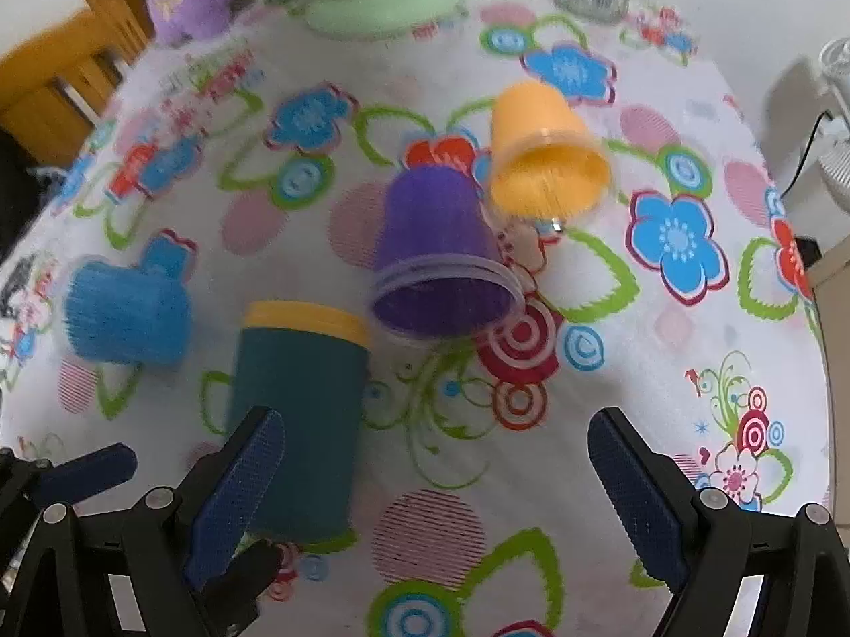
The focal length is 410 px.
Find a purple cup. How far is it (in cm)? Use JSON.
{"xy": [432, 265], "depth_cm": 16.5}
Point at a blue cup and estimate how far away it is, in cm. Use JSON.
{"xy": [302, 356], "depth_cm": 17.3}
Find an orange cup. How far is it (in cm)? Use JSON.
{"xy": [548, 165], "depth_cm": 24.8}
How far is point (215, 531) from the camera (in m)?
0.07
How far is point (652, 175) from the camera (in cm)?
26.0
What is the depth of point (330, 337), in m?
0.18
